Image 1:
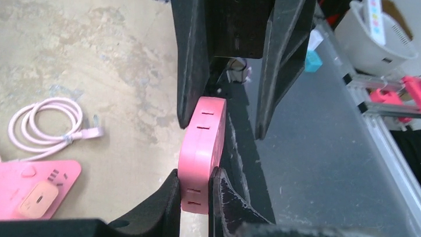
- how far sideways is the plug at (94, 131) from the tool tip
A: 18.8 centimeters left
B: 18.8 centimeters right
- A: 18.8 centimeters left
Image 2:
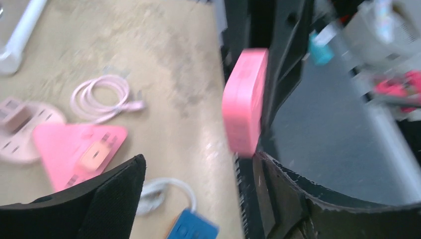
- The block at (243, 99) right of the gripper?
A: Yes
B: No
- A: Yes
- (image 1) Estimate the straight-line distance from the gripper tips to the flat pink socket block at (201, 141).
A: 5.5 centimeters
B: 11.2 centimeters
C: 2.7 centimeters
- C: 2.7 centimeters
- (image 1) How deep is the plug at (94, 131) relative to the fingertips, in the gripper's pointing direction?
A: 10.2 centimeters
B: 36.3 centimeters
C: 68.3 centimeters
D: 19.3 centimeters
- D: 19.3 centimeters
